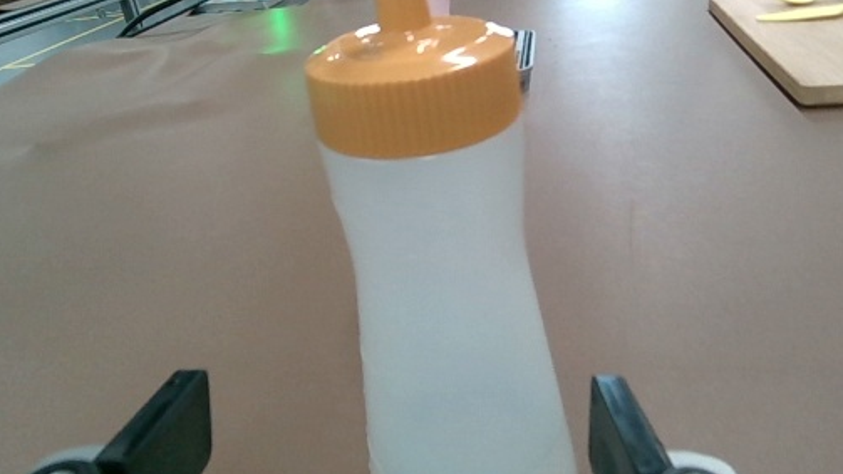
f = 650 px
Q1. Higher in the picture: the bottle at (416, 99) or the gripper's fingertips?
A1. The bottle at (416, 99)

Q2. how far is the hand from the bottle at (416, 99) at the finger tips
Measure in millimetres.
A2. About 75 mm

